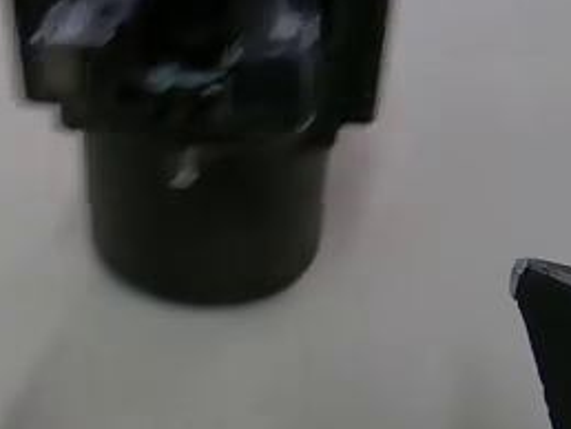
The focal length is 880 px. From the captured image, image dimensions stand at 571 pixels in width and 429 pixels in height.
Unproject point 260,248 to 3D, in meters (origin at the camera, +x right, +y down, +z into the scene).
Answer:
(-0.005, 0.006, 0.151)

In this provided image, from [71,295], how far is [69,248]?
0.01 metres

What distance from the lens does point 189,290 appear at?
153 millimetres

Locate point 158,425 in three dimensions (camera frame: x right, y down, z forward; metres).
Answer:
(-0.020, 0.032, 0.132)

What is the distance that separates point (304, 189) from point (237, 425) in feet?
0.14

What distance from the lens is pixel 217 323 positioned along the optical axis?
149 mm

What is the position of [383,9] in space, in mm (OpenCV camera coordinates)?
(14, -30, 133)

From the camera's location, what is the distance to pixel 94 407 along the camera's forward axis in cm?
13.4

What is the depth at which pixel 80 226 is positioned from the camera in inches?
6.62

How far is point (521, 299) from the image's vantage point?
10.6 cm

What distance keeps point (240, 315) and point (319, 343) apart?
0.049 ft

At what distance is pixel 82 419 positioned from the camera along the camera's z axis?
0.431 feet

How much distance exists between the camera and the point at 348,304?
0.507ft

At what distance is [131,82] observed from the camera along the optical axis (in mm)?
126

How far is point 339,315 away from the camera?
15.2 centimetres

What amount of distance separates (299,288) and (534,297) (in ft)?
0.20
